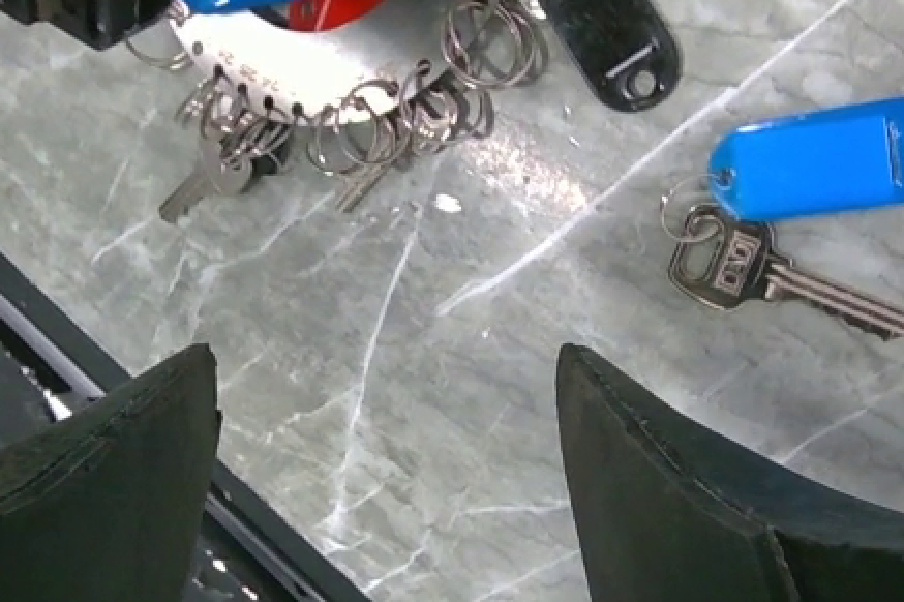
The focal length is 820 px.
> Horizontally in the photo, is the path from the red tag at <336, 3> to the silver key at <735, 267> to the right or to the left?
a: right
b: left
a
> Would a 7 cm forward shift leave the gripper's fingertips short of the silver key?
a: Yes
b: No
b
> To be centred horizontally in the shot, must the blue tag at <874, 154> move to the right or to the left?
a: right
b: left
b
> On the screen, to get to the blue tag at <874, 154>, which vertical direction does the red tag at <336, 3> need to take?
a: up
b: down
b
